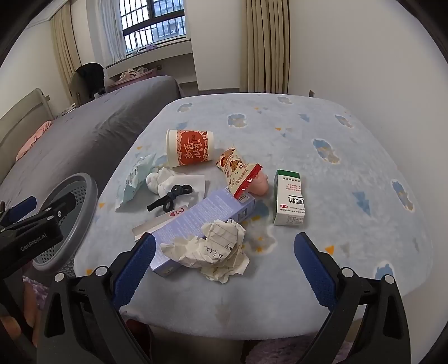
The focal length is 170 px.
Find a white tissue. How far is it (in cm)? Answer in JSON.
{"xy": [220, 257], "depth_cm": 15.8}
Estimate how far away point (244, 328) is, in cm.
14.1
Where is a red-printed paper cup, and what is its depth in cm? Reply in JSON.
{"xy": [187, 147], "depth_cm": 27.4}
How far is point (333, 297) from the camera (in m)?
0.053
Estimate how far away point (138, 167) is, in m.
0.255
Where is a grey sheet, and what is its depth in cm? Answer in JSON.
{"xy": [89, 140], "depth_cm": 46.5}
